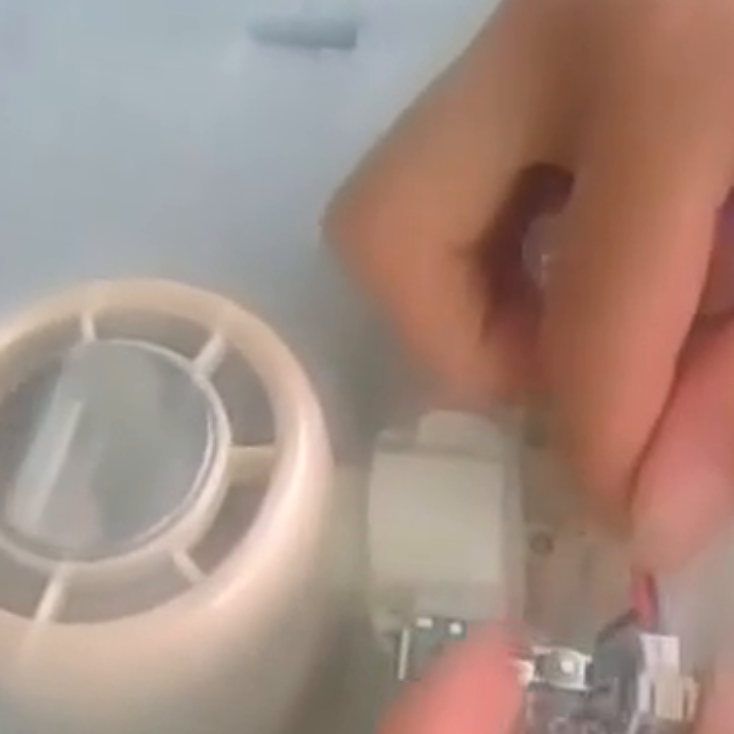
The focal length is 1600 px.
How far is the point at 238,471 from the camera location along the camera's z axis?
206mm

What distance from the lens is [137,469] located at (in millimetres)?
206

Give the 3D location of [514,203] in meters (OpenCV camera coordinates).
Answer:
(0.020, -0.022, 0.215)

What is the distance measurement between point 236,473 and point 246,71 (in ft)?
0.399

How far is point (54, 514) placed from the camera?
0.668ft

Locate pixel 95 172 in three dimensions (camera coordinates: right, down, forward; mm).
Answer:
(-50, -36, 295)

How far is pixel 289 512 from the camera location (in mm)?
204

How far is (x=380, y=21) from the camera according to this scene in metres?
0.307

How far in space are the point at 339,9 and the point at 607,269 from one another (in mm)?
128

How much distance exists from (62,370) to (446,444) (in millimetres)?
54

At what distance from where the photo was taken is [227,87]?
0.304 m

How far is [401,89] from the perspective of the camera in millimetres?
301

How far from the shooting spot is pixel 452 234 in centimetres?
21.4

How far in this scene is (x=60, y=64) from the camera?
30.4cm

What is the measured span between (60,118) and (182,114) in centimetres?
2.2

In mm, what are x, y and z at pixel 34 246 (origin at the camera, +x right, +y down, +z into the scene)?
(-59, -22, 288)
